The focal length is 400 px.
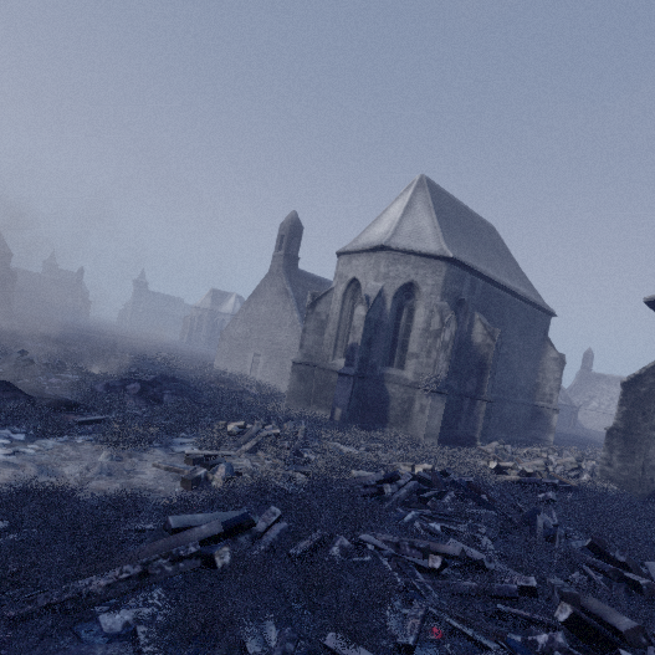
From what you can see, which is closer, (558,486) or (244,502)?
(244,502)

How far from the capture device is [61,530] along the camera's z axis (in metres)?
4.76

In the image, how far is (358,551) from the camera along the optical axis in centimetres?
518

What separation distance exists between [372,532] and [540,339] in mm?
19093

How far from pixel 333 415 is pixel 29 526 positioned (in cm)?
1097

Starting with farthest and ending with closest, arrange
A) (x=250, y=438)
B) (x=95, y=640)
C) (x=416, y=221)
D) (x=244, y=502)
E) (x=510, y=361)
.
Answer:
(x=510, y=361)
(x=416, y=221)
(x=250, y=438)
(x=244, y=502)
(x=95, y=640)

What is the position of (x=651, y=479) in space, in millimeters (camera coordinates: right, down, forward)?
(11287, 5262, 12731)

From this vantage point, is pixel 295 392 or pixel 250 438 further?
pixel 295 392

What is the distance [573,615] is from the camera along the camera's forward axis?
381 cm

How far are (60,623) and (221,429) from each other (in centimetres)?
742

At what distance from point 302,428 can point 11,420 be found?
6.84 metres

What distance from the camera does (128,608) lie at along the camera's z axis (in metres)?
3.55

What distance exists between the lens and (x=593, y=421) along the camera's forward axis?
56418mm

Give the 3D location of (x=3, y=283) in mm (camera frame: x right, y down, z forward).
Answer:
(-38030, -4923, 50208)

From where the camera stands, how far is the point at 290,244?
99.1 ft

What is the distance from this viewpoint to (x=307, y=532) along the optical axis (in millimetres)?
5295

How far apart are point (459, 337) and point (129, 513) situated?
14.9 meters

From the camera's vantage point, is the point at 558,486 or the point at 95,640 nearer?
the point at 95,640

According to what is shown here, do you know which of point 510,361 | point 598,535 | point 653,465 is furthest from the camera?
point 510,361

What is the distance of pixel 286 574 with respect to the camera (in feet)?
14.6

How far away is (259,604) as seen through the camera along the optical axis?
386 centimetres

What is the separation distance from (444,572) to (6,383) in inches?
412

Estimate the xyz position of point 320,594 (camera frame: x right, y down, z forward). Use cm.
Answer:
(-7, 289, 412)
